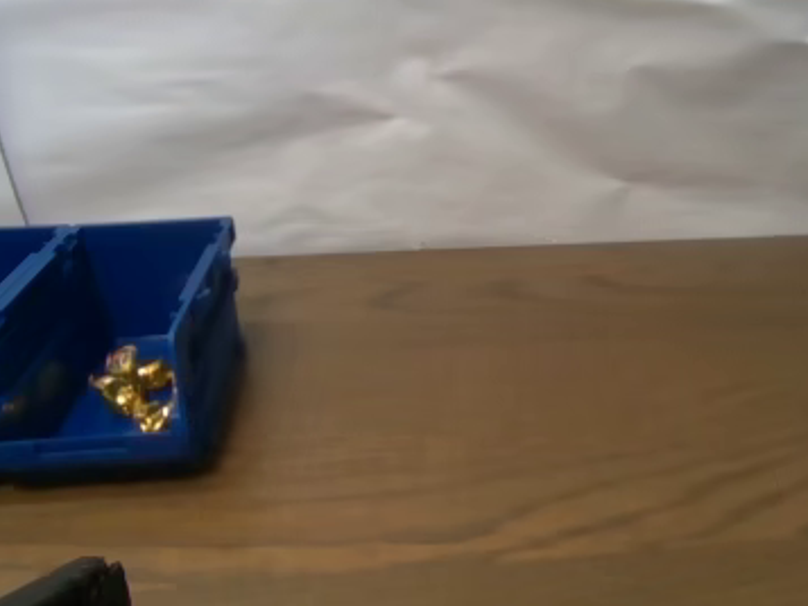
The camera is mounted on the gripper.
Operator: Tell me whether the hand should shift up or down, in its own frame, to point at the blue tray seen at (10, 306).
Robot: down
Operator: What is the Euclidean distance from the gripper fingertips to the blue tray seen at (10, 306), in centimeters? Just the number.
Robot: 34.7
